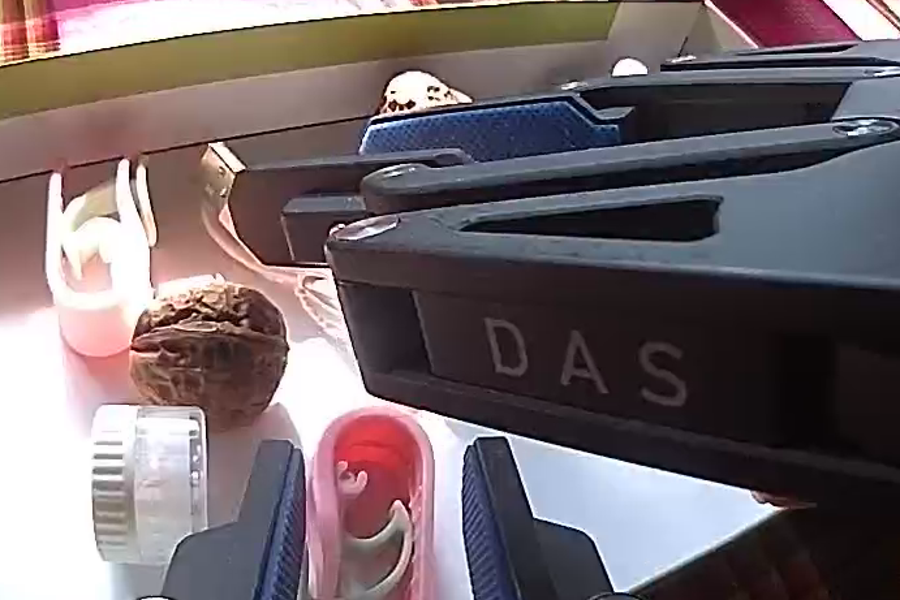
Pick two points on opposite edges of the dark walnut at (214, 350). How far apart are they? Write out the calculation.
Actual size ≈ 2.9 cm
Edges: (138, 319), (280, 377)
Size in the image = √((280 − 138)² + (377 − 319)²) = 153 px
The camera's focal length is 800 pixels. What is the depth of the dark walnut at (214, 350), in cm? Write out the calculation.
Depth = focal length × actual size / size in the image = 800 × 2.9 / 153 = 15.2 cm
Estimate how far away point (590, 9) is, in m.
0.223
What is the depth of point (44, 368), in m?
0.156
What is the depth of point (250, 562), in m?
0.090
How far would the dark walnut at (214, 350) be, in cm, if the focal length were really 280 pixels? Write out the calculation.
Depth = focal length × actual size / size in the image = 280 × 2.9 / 153 = 5.3 cm
